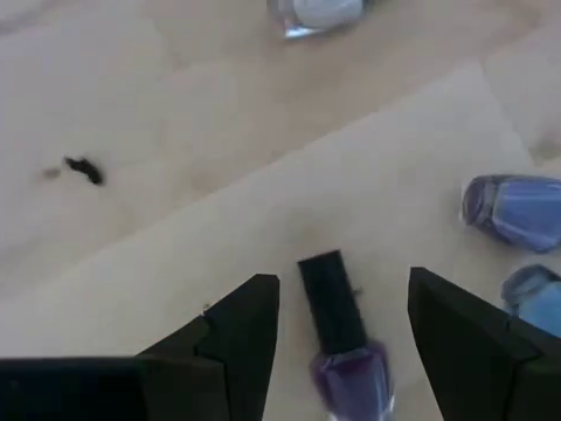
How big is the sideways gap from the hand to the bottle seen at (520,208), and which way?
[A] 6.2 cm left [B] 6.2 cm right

B

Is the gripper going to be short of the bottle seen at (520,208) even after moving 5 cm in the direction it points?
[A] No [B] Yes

A

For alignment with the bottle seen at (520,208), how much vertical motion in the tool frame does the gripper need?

1.4 cm up.

